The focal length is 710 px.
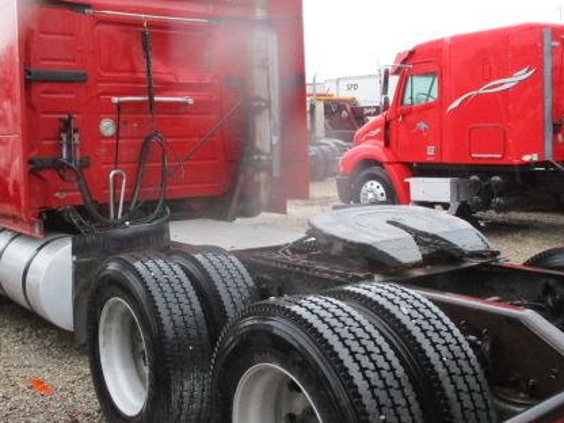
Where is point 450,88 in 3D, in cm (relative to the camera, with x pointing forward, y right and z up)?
(1039, 245, 179)

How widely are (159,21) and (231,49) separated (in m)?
0.65

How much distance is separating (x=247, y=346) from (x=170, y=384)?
0.74m

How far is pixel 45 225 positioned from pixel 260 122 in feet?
6.26

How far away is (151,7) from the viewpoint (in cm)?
534

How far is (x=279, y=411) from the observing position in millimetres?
2708

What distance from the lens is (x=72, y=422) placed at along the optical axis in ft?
12.8

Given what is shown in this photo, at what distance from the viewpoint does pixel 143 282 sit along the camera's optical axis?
11.0 feet

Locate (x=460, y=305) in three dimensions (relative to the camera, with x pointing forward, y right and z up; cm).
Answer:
(267, 66, -35)

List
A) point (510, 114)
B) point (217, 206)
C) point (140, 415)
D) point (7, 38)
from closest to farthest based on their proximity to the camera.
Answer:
1. point (140, 415)
2. point (7, 38)
3. point (217, 206)
4. point (510, 114)

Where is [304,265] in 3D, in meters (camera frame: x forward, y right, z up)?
(3.61, 0.11, -0.27)

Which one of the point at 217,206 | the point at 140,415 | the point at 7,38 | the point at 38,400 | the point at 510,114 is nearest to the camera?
the point at 140,415

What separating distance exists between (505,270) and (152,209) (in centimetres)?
316

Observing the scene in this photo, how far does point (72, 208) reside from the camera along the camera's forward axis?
204 inches

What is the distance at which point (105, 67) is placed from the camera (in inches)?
205

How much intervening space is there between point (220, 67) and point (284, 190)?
116 centimetres

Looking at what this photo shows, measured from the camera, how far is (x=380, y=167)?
11.9 metres

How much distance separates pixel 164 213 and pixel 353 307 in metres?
3.13

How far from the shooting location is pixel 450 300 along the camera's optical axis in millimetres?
2734

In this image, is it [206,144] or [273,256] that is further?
[206,144]

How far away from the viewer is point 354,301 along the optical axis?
2.61 m

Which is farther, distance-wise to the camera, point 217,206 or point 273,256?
point 217,206
